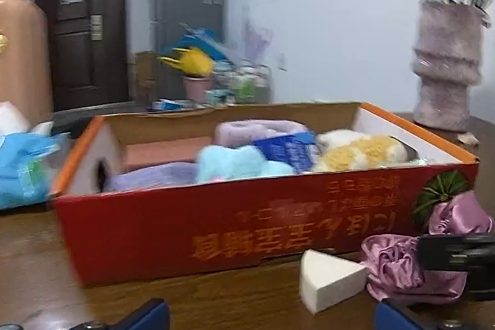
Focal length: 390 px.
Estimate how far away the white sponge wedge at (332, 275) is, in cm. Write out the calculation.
Actual size ~ 3.5 cm
Endpoints: (324, 309), (337, 257)
Size in the image = sqrt((337 - 324)**2 + (309 - 257)**2) = 54 px
Distance from the camera = focal length * actual size / size in the image = 390 * 3.5 / 54 = 25.3 cm
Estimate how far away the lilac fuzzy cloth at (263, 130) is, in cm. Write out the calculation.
Actual size ~ 10.2 cm
Endpoints: (214, 136), (305, 126)
Size in the image = sqrt((305 - 214)**2 + (136 - 126)**2) = 92 px
Distance from the camera = focal length * actual size / size in the image = 390 * 10.2 / 92 = 43.2 cm
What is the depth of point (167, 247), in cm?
25.0
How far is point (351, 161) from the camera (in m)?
0.343
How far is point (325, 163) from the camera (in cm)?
35.2
